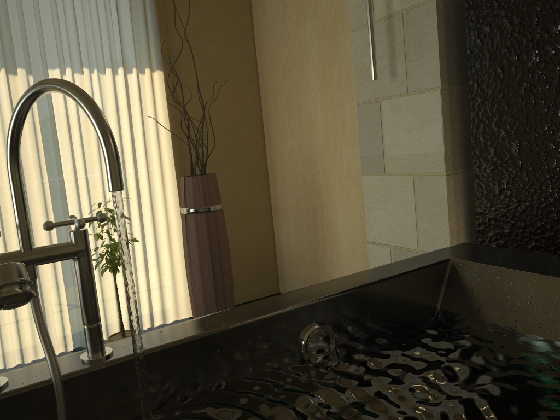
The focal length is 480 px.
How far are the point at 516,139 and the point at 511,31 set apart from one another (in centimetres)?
33

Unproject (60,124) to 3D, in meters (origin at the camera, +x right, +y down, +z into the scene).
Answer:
(-1.25, -0.44, 2.76)

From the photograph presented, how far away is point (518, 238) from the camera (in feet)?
5.17

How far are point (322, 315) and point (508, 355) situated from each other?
371 millimetres

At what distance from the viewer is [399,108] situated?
1.91m

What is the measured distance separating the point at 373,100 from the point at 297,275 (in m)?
1.66

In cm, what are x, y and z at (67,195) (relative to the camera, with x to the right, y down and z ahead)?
(-122, -4, 279)

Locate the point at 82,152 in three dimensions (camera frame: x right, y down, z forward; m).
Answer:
(-1.15, -0.29, 2.83)

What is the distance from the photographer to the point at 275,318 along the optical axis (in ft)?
3.24

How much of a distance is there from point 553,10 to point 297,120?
184cm

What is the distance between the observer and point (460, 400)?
0.80 metres

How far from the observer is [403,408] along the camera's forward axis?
80 cm

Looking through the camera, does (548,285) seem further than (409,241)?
No

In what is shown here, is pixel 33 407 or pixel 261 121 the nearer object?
pixel 33 407

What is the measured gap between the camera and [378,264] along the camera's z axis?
7.05ft

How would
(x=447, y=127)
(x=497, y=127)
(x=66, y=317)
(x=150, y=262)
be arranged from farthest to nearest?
(x=150, y=262), (x=66, y=317), (x=447, y=127), (x=497, y=127)

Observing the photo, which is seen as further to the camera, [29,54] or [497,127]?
[29,54]

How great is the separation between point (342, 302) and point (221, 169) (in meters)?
2.35

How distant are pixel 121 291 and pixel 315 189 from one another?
1356 mm

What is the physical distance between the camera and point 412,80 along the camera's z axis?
1.84 meters

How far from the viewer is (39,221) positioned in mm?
2706

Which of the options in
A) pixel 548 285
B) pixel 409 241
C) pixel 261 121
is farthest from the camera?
pixel 261 121

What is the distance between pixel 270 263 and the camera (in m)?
3.57
